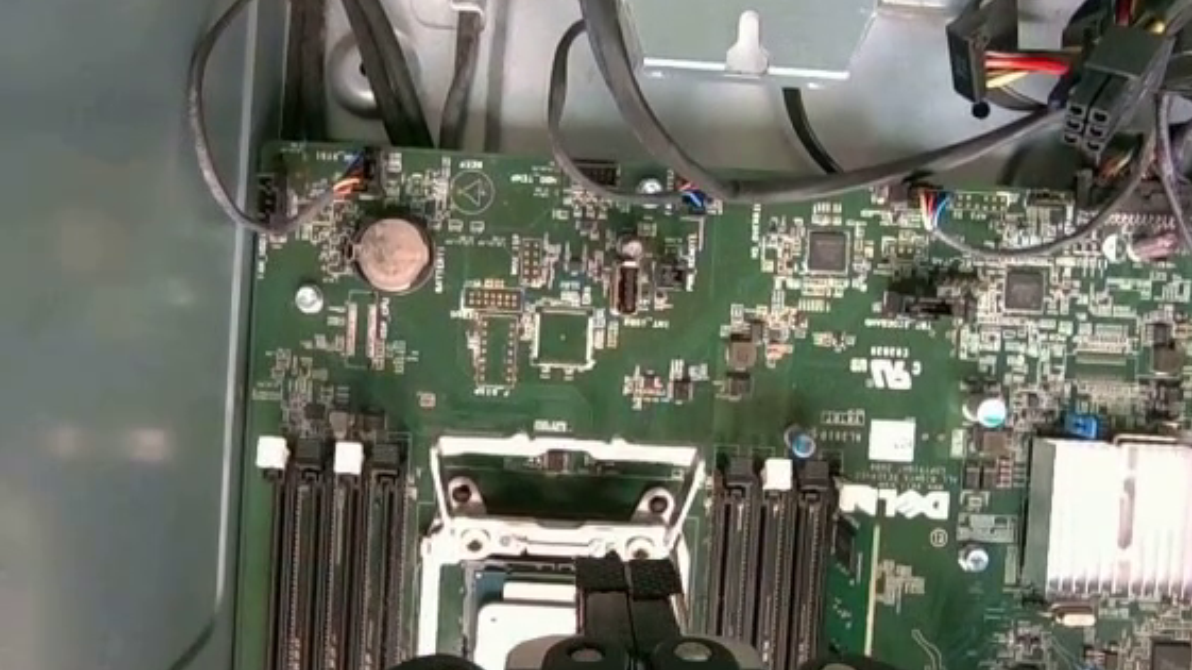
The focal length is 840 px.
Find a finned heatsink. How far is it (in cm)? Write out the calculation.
Position in the image: (1116, 509)
Opposite edges: (1111, 595), (1118, 446)
Span in the image = sqrt((1118 - 1111)**2 + (595 - 446)**2) = 149 px
Real span ~ 4.2 cm
Depth = focal length * real span / span in the image = 840 * 4.2 / 149 = 23.7 cm
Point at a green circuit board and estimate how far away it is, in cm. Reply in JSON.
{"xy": [763, 326], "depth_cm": 24.0}
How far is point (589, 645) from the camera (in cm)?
11.2
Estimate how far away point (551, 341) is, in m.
0.239
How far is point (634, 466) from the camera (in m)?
0.240
